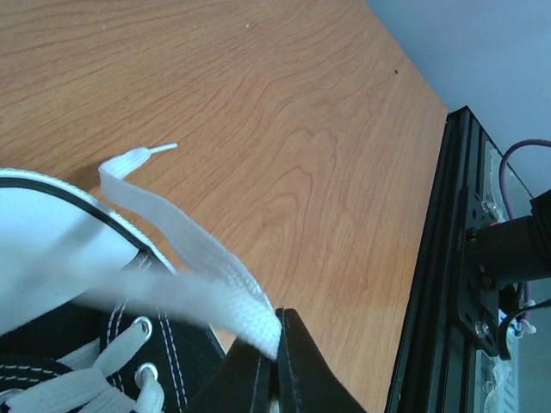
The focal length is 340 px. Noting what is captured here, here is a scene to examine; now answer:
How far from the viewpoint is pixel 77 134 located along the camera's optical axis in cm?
16.6

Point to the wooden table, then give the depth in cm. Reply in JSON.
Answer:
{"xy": [284, 111], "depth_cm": 27.2}

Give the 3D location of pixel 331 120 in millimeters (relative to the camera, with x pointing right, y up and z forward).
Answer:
(54, 80, 307)

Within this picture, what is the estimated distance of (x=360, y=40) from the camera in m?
0.412

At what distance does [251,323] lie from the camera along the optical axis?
0.079 metres

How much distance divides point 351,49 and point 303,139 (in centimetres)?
18.5

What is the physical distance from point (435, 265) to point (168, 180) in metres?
0.263

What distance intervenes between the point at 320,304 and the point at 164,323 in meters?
0.121

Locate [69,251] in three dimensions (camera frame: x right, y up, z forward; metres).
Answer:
(-0.069, -0.015, 0.114)

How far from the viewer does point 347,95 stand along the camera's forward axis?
1.120 feet

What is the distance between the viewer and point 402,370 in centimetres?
25.0

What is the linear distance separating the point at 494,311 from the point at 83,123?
0.383m

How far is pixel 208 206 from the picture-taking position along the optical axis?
0.197 m

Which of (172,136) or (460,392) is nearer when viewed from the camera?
(172,136)

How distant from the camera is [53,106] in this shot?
0.164 metres

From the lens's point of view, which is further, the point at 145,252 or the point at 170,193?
the point at 170,193

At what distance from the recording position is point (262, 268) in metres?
0.203

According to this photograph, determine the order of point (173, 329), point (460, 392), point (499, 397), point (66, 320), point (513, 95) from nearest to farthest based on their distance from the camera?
point (66, 320), point (173, 329), point (460, 392), point (499, 397), point (513, 95)

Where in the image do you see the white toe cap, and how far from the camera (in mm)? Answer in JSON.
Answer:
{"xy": [46, 249], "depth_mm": 109}

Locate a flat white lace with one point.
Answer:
[185,249]
